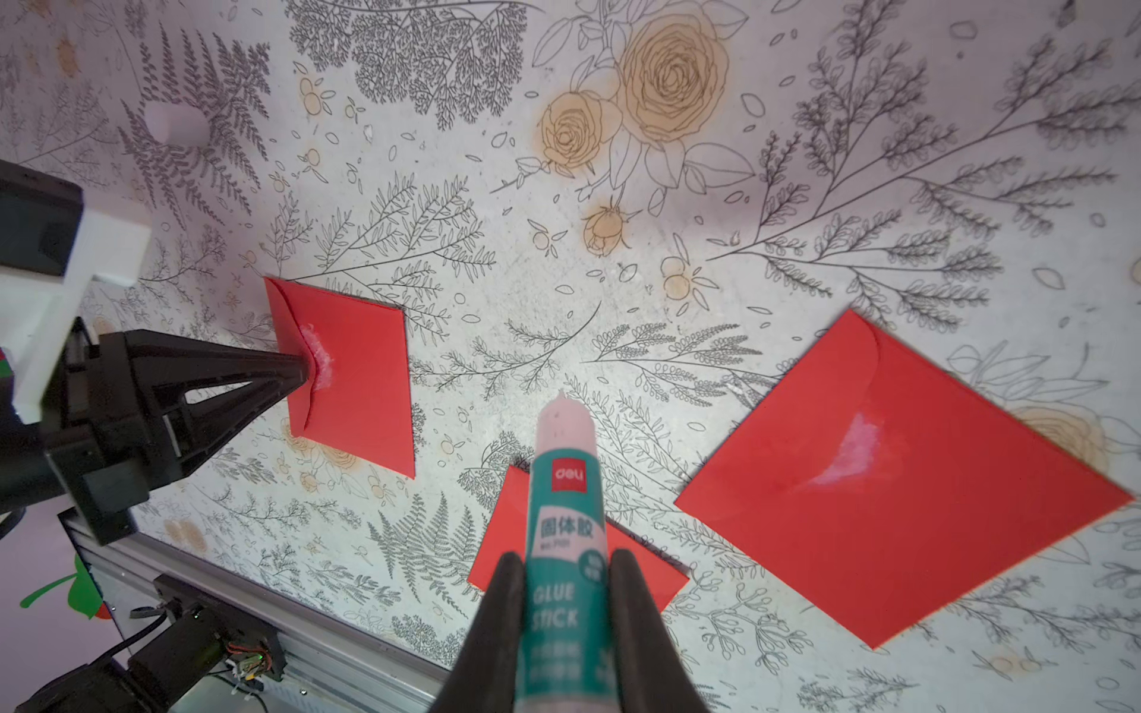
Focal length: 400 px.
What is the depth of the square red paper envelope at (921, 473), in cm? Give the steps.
Physical size: about 11.4 cm
Edges: (823, 610), (978, 396)
Size in pixels = sqrt((978 - 823)^2 + (610 - 396)^2) = 264 px
Distance from the camera = focal length * physical size / size in pixels = 400 * 11.4 / 264 = 17.3 cm
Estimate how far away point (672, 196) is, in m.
0.161
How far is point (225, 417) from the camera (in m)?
0.219
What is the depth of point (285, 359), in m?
0.248
